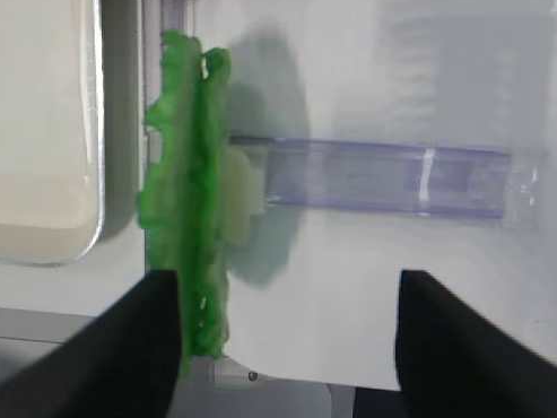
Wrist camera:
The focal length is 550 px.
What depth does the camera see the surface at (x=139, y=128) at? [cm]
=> approximately 26.5 cm
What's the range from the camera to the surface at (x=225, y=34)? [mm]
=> approximately 253 mm
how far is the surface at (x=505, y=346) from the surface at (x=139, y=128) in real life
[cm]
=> approximately 21.4 cm
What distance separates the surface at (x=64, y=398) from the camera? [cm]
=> approximately 7.2 cm
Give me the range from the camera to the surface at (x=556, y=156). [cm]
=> approximately 25.3 cm
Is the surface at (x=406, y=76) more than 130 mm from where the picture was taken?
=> yes
